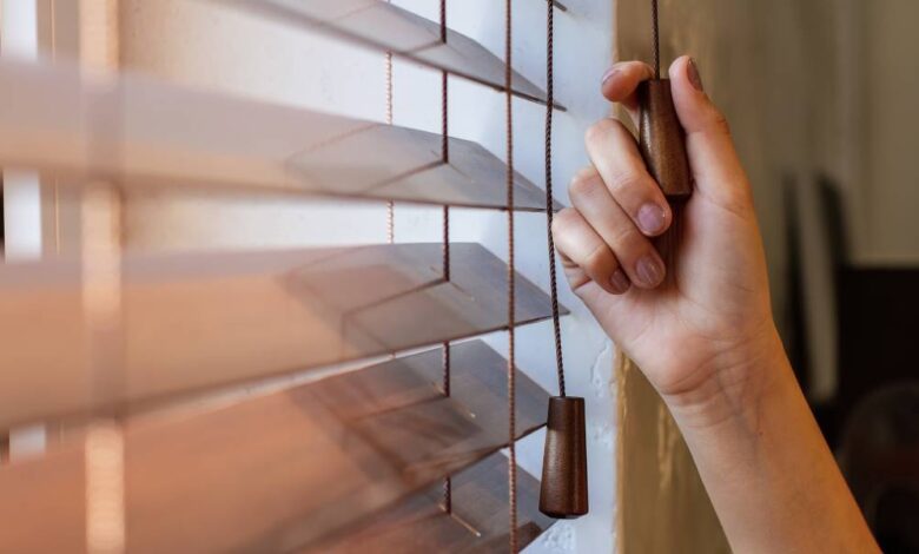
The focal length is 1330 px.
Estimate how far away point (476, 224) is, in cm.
61.2
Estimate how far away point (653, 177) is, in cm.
53.4
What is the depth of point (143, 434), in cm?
38.4
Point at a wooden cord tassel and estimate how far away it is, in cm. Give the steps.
Location: (663, 140)
Opposite edges: (649, 80), (678, 202)
Apparent size = sqrt((678 - 649)**2 + (202 - 80)**2) = 125 px
Real size ~ 5.0 cm
Distance = focal length * real size / apparent size = 1330 * 5.0 / 125 = 53.2 cm
